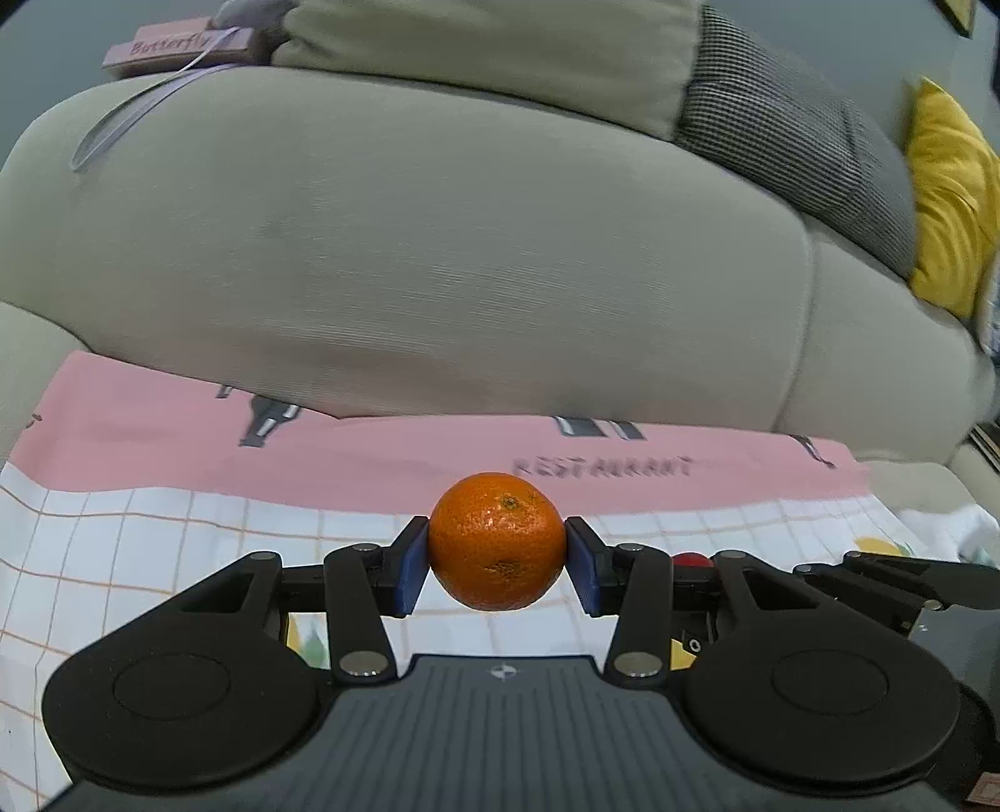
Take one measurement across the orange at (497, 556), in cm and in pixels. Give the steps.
Actual size ≈ 4.2 cm
Endpoints: (497, 473), (497, 609)
Apparent size = 609 - 473 = 136 px
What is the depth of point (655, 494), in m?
0.36
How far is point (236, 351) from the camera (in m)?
0.34
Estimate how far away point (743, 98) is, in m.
0.38
